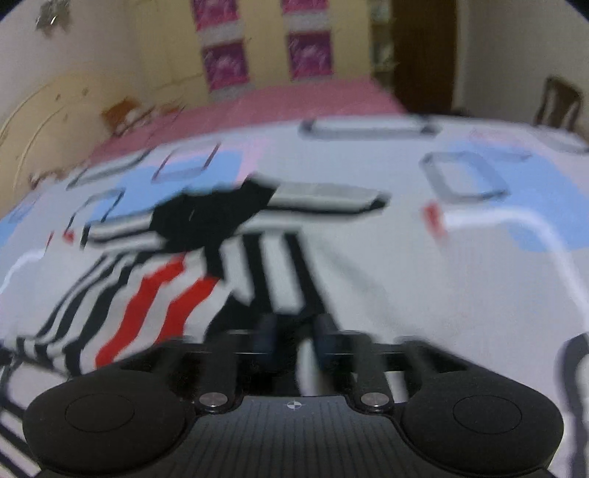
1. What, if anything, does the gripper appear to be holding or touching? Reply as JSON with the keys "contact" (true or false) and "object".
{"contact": true, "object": "striped cloth"}
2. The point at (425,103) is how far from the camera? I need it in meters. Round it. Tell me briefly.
I'd say 2.5 meters.
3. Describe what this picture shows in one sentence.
A black gripper is at a crumpled black-and-white striped cloth with some red stripes, lying on a patterned surface in a room.
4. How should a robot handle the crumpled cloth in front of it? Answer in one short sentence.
Pinch a fold of the cloth gently and lift it slowly so it doesn't drag the covering beneath it.
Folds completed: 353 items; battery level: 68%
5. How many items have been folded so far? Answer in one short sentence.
So far, 353 items have been folded.
